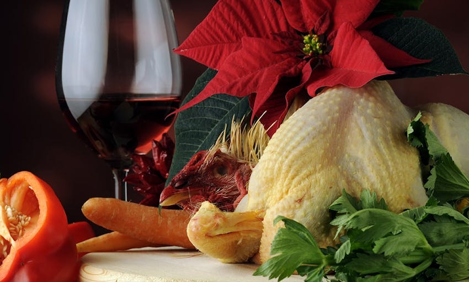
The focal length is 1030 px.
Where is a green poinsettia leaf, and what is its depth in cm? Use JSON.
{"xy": [203, 121], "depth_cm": 76.3}
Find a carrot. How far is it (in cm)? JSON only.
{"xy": [140, 220], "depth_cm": 76.9}
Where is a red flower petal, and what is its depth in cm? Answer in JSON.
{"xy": [254, 69], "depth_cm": 71.0}
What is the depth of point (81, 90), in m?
0.85
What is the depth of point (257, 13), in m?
0.73
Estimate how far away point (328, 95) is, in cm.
67.7
